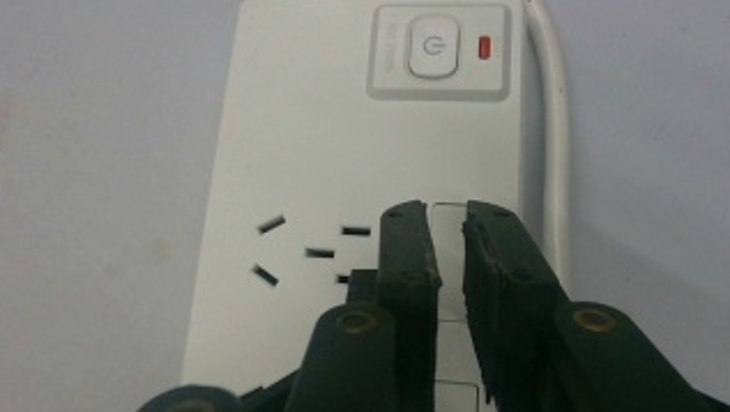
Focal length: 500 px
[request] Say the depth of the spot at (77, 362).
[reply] 0.166m
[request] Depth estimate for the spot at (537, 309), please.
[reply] 0.071m
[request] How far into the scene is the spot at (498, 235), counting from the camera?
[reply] 0.085m
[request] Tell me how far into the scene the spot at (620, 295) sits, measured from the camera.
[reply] 0.137m
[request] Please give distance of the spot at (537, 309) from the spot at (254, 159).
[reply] 0.094m
